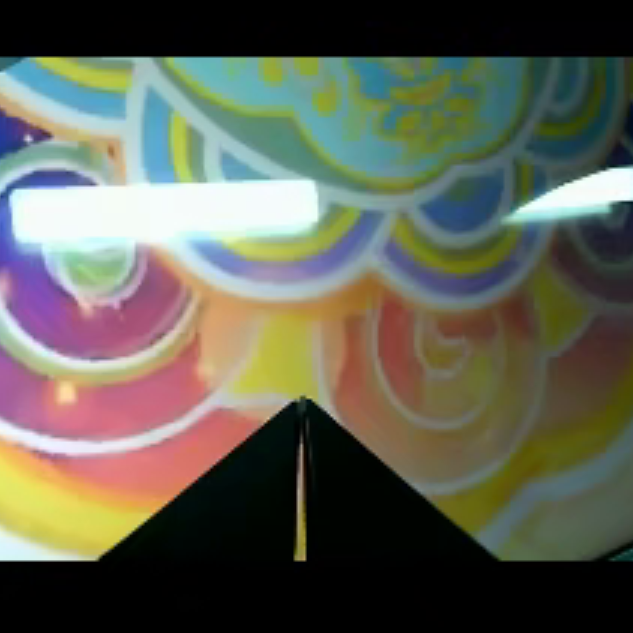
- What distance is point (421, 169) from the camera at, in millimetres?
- 478 mm
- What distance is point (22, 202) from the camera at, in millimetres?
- 356 mm
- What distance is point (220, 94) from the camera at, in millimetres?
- 413 mm
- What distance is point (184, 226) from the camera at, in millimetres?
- 398 mm
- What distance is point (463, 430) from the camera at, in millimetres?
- 486 mm
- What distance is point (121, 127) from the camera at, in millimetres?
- 383 mm
